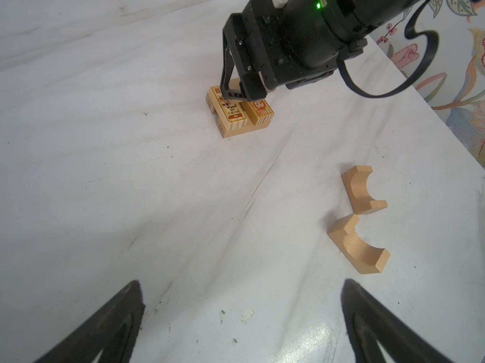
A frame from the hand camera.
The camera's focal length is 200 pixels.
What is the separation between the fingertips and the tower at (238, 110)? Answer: 9 inches.
